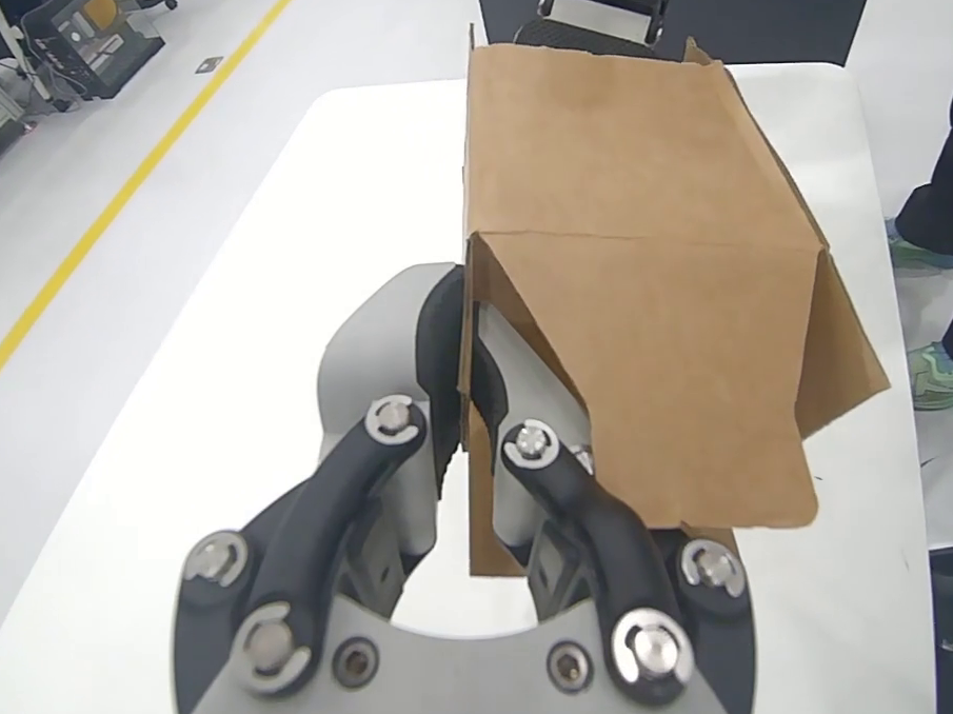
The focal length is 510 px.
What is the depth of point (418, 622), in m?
0.301
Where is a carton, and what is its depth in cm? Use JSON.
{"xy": [637, 259], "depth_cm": 11.3}
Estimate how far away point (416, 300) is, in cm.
11.2
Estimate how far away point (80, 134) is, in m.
2.292
